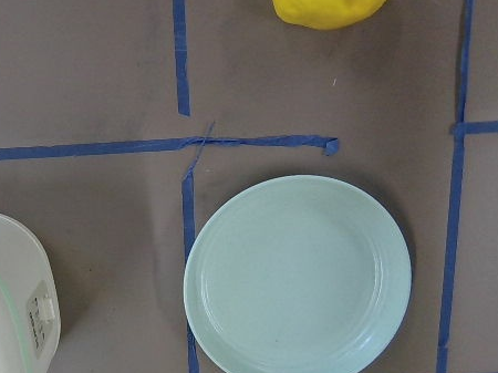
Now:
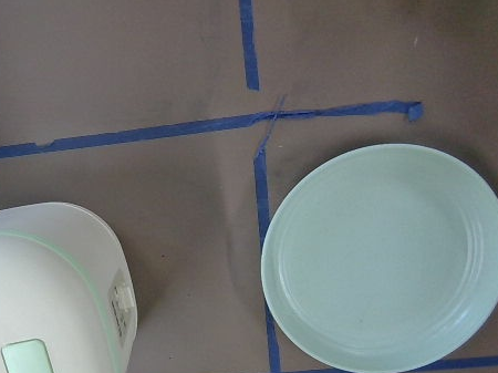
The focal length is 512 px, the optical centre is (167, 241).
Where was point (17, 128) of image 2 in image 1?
out of view
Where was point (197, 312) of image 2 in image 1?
[121, 327]
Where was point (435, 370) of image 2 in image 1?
out of view
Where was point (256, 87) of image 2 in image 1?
[187, 113]
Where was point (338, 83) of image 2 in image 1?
[262, 115]
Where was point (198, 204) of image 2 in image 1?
[127, 221]
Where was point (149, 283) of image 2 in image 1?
[75, 296]
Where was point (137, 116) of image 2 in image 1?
[71, 132]
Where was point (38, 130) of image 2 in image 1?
out of view
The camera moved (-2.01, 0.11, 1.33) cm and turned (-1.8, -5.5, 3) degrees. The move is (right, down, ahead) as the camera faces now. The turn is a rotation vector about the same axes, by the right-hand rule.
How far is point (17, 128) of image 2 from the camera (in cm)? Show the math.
Match in image 1: out of view, so can't triangulate
Depth by eye ≈ 44.2 cm
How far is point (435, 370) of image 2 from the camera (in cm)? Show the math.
Match in image 1: out of view, so can't triangulate
Depth by eye ≈ 46.8 cm
